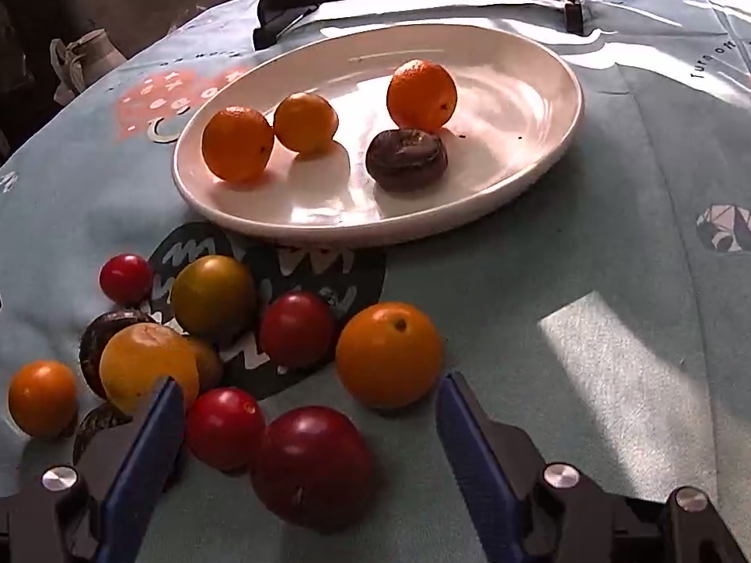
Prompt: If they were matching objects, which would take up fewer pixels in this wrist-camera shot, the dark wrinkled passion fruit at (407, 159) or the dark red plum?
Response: The dark wrinkled passion fruit.

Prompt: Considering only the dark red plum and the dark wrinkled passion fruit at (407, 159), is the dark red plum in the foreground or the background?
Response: The foreground.

